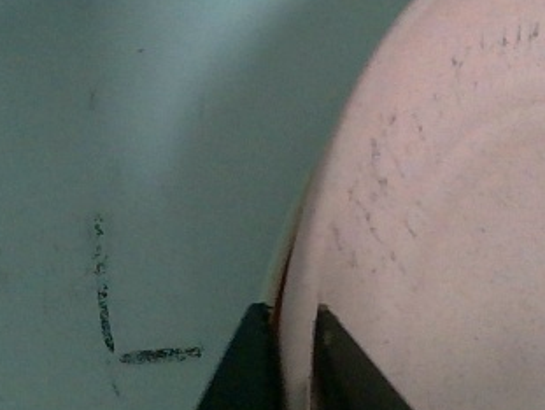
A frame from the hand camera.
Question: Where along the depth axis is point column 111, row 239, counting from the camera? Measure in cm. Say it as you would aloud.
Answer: fifteen centimetres

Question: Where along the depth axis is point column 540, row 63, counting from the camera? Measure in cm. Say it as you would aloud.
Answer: seventeen centimetres

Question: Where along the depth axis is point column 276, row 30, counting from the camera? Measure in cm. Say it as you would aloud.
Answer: eighteen centimetres

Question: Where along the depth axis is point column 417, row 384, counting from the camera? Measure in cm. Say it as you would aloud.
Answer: fourteen centimetres

